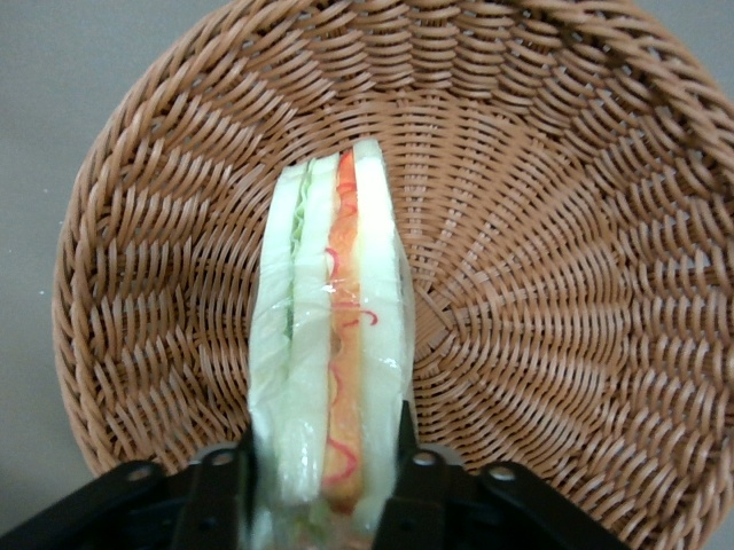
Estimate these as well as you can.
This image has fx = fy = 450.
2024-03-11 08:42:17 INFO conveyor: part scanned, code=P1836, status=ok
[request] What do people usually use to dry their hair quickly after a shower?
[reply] A hair dryer
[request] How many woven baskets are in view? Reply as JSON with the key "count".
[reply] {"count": 1}
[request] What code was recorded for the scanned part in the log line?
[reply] P1836
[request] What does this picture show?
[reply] A black gripper is holding a sandwich in clear plastic wrap over a round, brown woven basket on a grey surface.
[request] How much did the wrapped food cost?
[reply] I can't tell its price from the photo.
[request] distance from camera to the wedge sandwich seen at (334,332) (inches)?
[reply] 5.5
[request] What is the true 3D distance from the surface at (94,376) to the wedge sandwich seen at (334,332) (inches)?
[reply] 4.6
